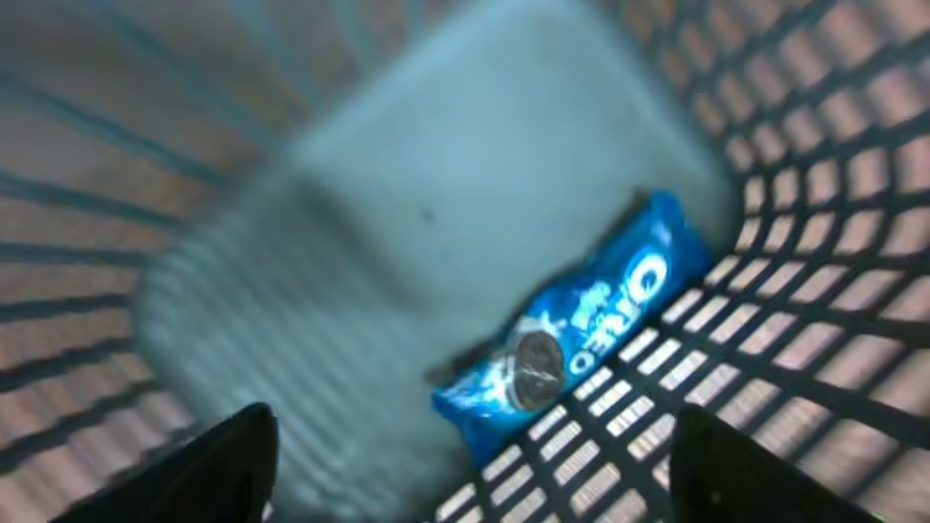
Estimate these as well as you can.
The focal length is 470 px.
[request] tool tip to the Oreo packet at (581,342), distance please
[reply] 7.9 in.
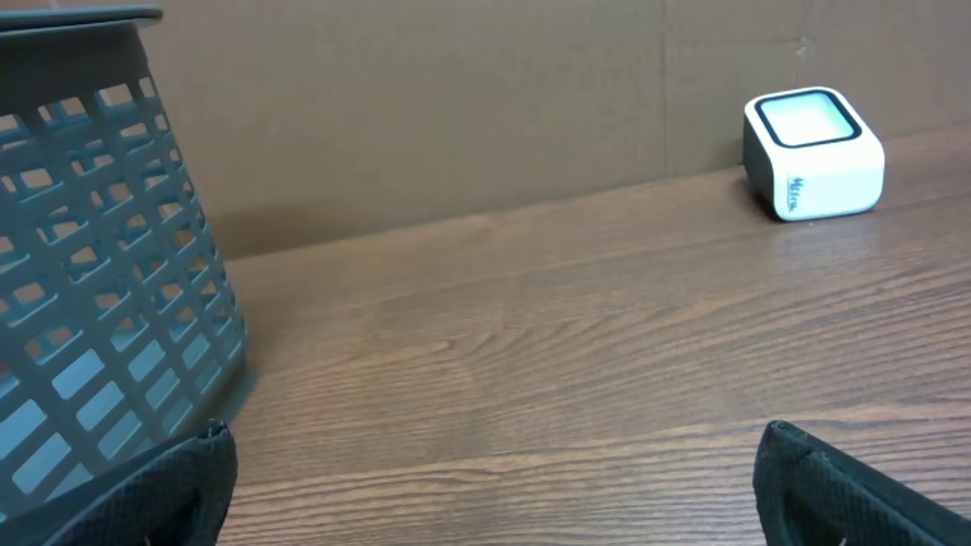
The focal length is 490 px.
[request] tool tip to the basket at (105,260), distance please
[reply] 11.1 in.
